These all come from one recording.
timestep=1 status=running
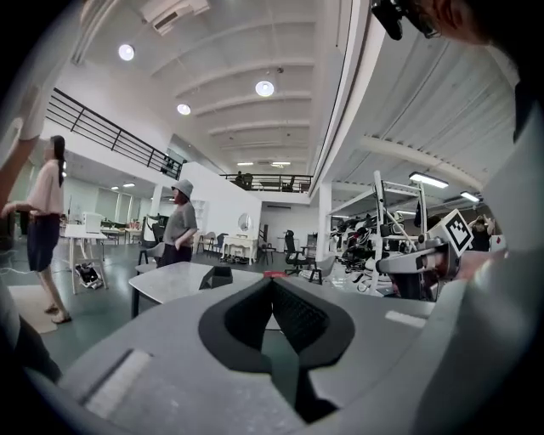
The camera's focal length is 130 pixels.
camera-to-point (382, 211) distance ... 0.90 m
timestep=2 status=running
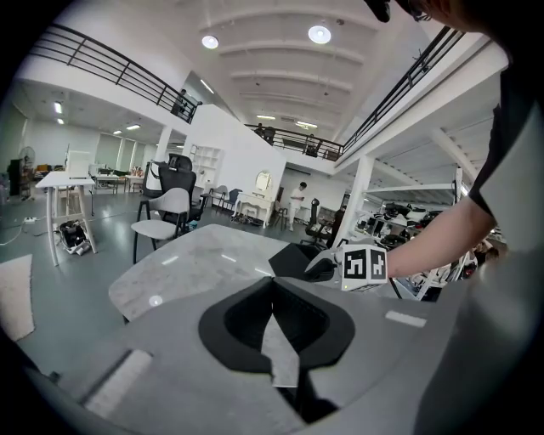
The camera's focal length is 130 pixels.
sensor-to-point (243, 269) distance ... 0.41 m
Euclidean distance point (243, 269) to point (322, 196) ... 5.39 m
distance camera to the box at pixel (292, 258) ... 0.45 m
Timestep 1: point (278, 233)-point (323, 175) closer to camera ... point (323, 175)
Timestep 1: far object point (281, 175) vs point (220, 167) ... point (220, 167)
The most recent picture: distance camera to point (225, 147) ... 3.84 m
